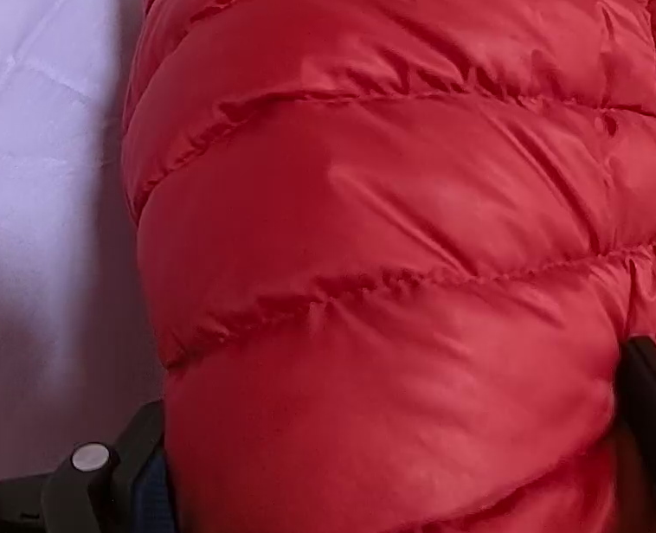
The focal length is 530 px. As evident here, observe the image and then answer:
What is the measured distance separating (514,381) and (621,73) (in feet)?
0.232

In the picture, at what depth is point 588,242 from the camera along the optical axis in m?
0.090

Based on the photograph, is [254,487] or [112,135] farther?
[112,135]

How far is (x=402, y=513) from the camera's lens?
0.237ft

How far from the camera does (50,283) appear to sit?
0.528ft

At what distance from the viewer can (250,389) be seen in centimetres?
8.3

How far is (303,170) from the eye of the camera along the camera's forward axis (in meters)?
0.084

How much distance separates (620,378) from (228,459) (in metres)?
0.074

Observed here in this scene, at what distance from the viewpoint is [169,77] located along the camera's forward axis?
106 mm

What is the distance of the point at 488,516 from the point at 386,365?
0.097 feet

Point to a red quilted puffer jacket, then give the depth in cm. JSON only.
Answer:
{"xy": [417, 193], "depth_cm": 8.1}

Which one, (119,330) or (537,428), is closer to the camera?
(537,428)

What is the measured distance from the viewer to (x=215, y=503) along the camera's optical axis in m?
0.083

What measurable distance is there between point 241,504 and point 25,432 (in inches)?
3.95

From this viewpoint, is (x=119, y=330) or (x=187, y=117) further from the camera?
(x=119, y=330)

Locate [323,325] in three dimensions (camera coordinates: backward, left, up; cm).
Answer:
(-8.1, 0.1, -0.9)

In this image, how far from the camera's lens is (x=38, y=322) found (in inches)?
6.07

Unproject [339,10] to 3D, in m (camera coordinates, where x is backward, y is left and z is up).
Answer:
(-0.089, -0.001, 0.046)
